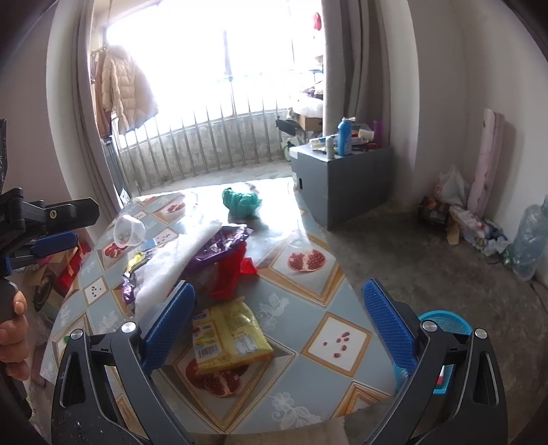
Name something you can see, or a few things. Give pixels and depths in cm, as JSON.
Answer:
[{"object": "desk", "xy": [301, 301], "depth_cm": 27.2}, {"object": "blue basket", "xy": [445, 320], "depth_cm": 43.1}, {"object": "yellow wrapper", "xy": [227, 337], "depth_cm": 22.4}]

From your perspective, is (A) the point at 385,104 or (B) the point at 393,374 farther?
(A) the point at 385,104

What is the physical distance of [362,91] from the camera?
1.11 m

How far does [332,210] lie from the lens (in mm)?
1096

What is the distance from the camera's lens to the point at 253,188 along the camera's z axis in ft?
1.89

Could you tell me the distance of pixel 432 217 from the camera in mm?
975

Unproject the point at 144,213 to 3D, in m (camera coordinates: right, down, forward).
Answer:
(-0.419, -0.041, 0.555)

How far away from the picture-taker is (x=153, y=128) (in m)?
1.87

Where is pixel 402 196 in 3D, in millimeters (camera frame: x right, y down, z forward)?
(829, -202, 1233)

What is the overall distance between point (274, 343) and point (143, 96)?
7.164 feet

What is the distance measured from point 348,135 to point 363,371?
1.00 meters

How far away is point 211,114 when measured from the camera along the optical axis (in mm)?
1954

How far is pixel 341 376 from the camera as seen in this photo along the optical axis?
0.18 metres

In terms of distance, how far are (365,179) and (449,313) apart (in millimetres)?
869

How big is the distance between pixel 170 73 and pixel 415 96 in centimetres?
236.8

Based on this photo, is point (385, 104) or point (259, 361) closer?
point (259, 361)

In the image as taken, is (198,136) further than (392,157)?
Yes

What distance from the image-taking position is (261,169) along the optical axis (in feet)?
6.95
